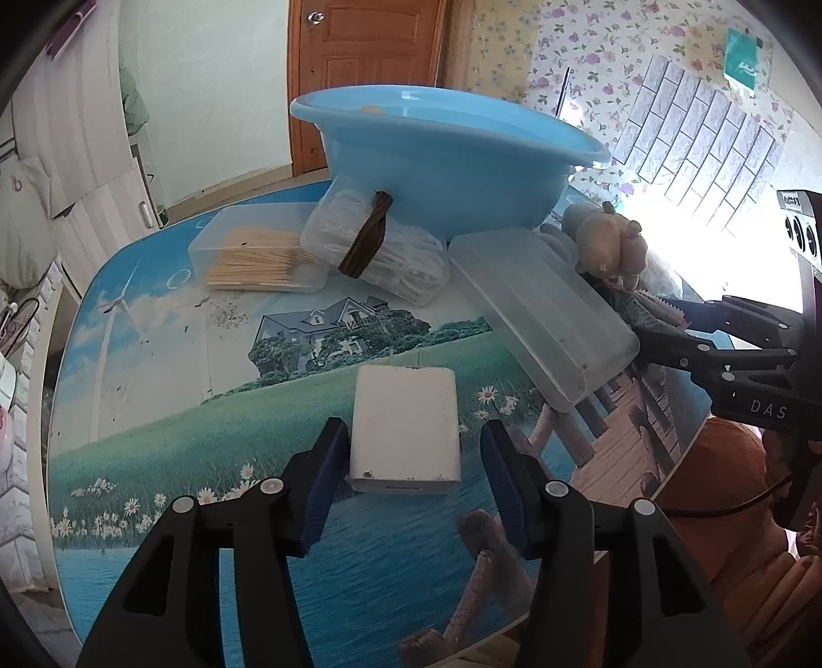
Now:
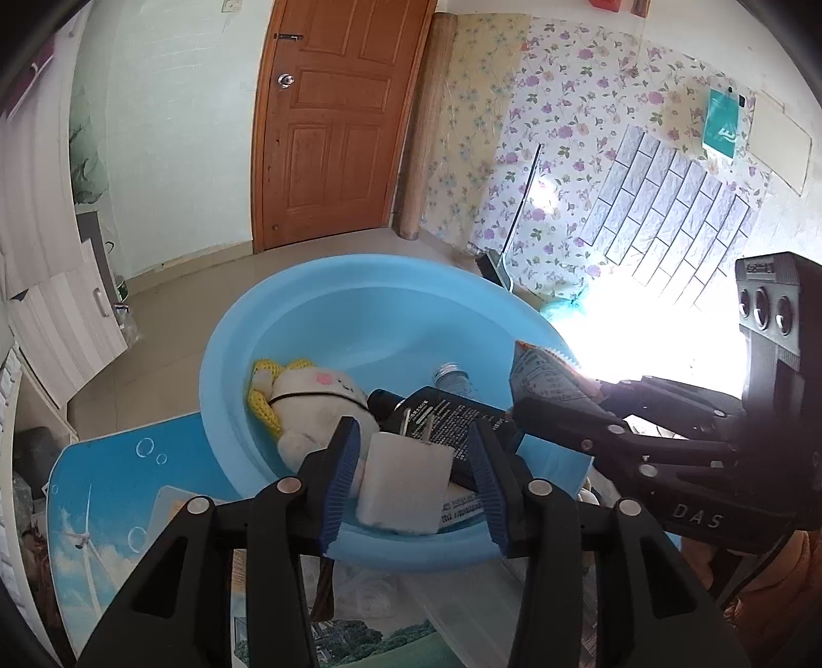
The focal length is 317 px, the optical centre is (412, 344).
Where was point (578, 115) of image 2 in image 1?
[604, 44]
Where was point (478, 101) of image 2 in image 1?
[507, 32]
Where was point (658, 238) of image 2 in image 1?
[688, 159]
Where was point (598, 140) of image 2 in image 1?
[625, 66]
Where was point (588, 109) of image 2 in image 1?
[613, 39]
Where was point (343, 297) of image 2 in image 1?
[396, 109]
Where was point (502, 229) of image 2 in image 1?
hidden
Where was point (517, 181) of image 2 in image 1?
[549, 103]
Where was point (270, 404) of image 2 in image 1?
hidden
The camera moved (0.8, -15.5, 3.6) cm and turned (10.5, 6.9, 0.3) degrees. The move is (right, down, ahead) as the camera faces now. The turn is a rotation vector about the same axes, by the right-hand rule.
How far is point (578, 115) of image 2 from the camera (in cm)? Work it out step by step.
Match in image 1: (604, 44)
Lens distortion: too large to triangulate
Depth ≈ 92.9 cm
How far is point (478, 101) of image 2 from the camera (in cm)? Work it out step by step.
Match in image 1: (507, 32)
Lens distortion: too large to triangulate
Depth ≈ 122.3 cm
